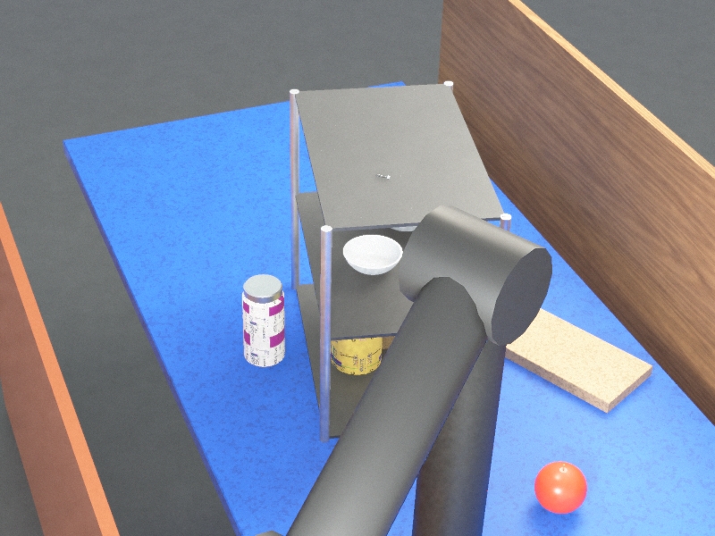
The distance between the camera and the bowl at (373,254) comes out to 2.12m.
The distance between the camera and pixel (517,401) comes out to 2.15m.
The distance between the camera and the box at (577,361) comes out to 2.20m.
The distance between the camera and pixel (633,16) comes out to 4.83m.
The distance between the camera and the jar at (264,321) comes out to 2.14m.
